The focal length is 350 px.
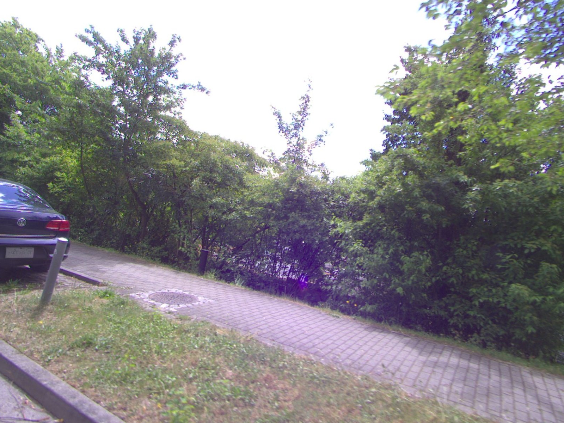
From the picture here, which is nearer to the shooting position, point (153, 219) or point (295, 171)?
point (295, 171)

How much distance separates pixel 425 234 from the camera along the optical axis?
7.51 meters

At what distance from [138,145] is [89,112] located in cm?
187

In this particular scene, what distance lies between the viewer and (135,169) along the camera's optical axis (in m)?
9.65

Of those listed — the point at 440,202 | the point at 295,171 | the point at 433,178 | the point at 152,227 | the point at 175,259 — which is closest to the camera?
the point at 433,178

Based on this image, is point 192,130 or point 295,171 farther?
point 192,130

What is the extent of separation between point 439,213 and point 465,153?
1200 mm

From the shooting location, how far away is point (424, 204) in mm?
5749

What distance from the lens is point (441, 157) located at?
6388mm

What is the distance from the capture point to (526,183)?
5826mm

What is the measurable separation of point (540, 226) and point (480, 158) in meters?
1.61

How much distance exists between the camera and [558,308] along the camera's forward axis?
467cm

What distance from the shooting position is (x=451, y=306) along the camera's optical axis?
6.46 meters

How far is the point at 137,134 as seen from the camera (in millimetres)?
10715

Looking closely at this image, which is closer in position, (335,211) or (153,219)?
(335,211)

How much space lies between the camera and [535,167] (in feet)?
21.6

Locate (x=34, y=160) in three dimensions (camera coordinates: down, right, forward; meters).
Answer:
(-1.90, -9.69, 14.01)

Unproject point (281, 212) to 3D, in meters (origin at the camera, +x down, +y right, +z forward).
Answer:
(0.03, -0.01, 7.98)

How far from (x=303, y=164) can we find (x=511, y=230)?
5.14 metres

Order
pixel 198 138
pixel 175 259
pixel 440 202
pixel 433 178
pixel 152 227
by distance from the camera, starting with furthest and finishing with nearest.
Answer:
pixel 175 259
pixel 152 227
pixel 198 138
pixel 440 202
pixel 433 178

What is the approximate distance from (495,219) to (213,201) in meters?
6.28

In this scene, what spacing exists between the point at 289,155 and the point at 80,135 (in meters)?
6.05

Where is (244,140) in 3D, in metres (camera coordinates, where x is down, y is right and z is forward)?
(-2.19, -1.21, 11.31)
